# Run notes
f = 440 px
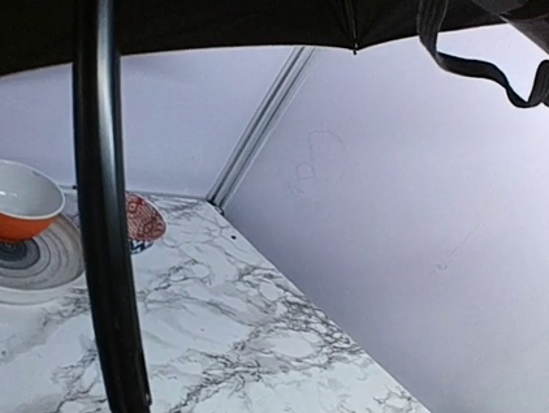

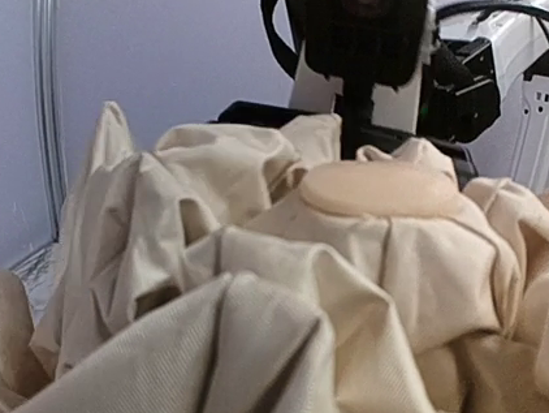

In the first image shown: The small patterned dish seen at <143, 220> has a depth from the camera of 584mm.
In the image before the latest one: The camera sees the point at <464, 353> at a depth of 648mm.
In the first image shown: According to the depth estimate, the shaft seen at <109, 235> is 70mm from the camera.
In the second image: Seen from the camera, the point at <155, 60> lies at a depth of 706mm.
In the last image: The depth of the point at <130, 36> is 701mm.
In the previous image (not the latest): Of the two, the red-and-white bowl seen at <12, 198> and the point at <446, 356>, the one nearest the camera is the red-and-white bowl seen at <12, 198>.
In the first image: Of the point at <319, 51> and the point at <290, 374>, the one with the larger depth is the point at <319, 51>.
